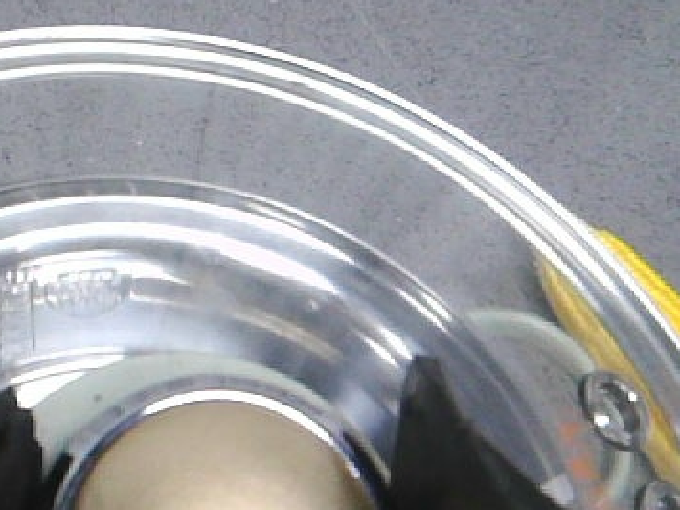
Question: Checking: how far is the spot at pixel (617,476) from my camera right now? (Unit: m)
Answer: It's 0.173 metres away.

Question: Tell me the distance from the camera to the spot at pixel (675,411). (Unit: m)
Answer: The camera is 0.170 metres from the spot at pixel (675,411).

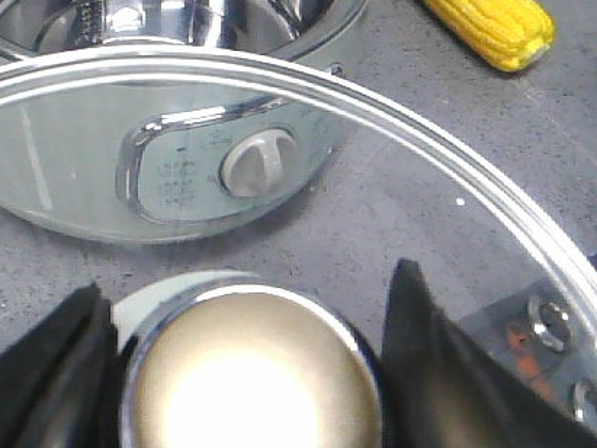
Question: Checking: how far is the spot at pixel (353,429) from my camera right now? (Unit: m)
Answer: It's 0.100 metres away.

Question: Tell me the distance from the camera to the spot at pixel (400,329). (Unit: m)
Answer: The camera is 0.110 metres from the spot at pixel (400,329).

